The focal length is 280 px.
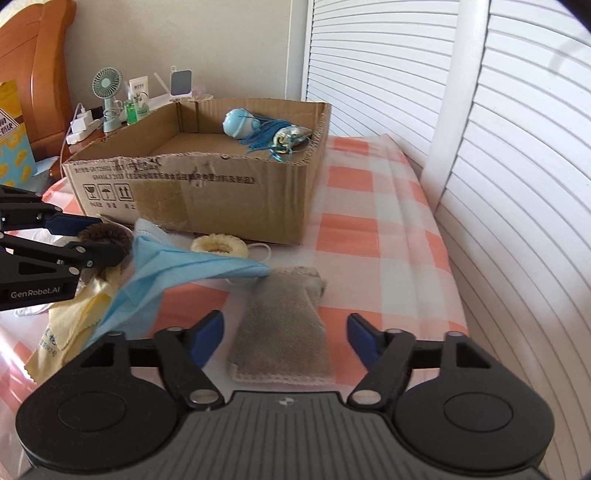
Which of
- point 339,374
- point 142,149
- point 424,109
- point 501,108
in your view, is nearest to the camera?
point 339,374

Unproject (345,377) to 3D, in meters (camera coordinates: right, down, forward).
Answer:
(0.034, 0.076, 0.153)

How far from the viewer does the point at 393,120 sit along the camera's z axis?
0.452m

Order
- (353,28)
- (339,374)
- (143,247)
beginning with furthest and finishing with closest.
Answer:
(353,28) → (339,374) → (143,247)

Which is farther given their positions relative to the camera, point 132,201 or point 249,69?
point 249,69

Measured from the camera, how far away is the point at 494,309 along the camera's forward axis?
0.862ft

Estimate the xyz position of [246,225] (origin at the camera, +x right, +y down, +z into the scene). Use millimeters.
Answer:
(-35, -22, 219)

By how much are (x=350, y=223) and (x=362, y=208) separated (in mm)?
33

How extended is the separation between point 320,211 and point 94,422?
0.256 meters

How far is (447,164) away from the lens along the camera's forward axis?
0.309 metres

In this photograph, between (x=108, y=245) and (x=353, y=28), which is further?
(x=353, y=28)

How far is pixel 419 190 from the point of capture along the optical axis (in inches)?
12.93

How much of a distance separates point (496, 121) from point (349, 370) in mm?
293

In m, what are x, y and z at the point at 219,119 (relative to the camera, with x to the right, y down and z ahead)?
(-0.111, -0.209, 0.390)

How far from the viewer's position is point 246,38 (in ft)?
2.397

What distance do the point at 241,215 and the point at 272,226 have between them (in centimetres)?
2.5

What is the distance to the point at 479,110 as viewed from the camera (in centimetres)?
23.1

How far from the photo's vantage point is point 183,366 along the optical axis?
7.3 centimetres

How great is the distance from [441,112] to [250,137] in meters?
0.271

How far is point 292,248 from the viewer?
23.3 cm

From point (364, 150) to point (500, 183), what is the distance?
0.220 meters

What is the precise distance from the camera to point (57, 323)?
146mm
